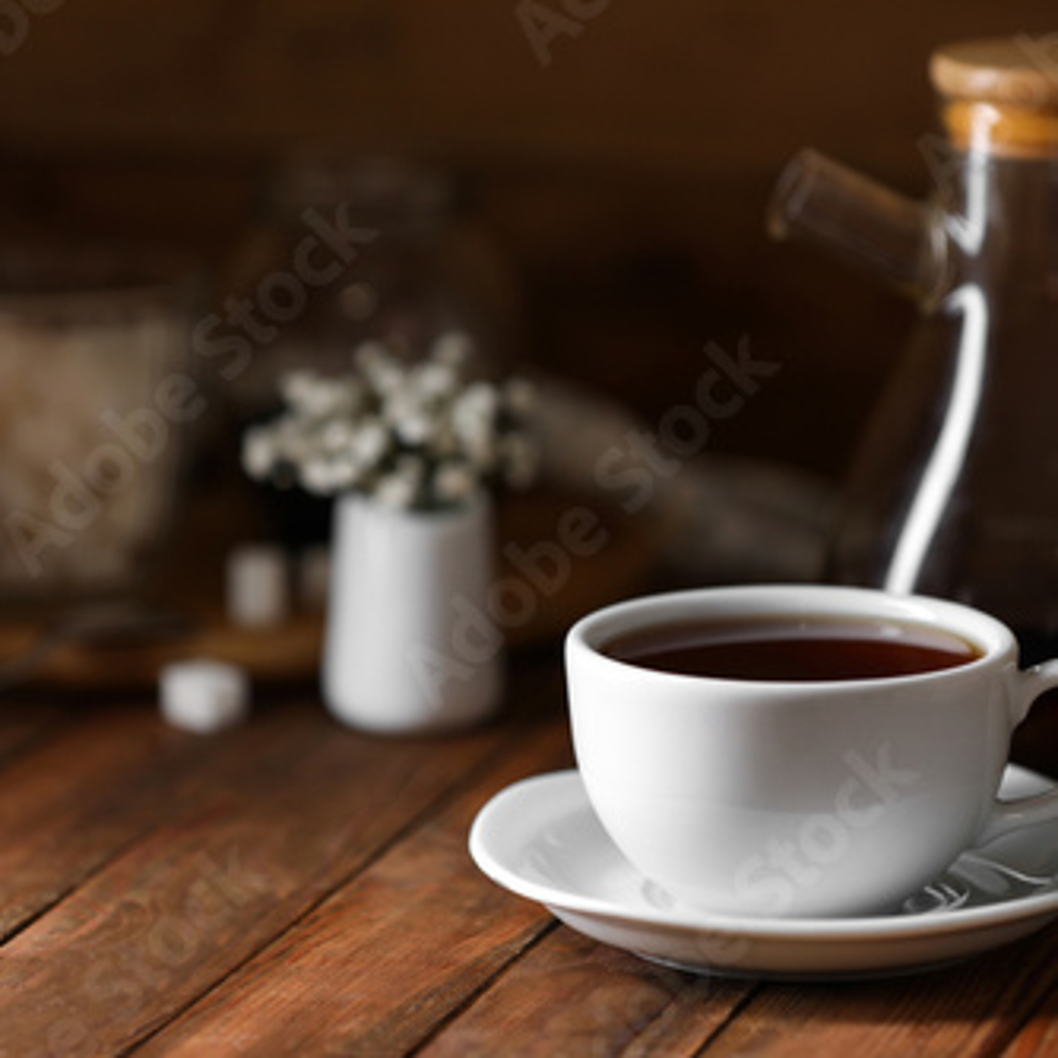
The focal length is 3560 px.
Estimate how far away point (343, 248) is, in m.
1.116
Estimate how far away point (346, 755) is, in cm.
98.4
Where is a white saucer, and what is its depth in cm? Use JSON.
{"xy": [730, 945], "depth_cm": 79.8}
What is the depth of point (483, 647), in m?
1.011
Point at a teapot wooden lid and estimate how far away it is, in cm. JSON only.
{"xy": [1053, 74], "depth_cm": 89.9}
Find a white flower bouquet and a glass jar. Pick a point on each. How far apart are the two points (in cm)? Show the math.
White flower bouquet: pixel (397, 432), depth ≈ 101.1 cm
Glass jar: pixel (42, 413), depth ≈ 106.7 cm
Difference across the image ≈ 11.0 cm
Depth difference = 106.7 - 101.1 = 5.6 cm
Total distance = √(difference across the image² + depth difference²) = √(11.0² + 5.6²) = 12.3 cm
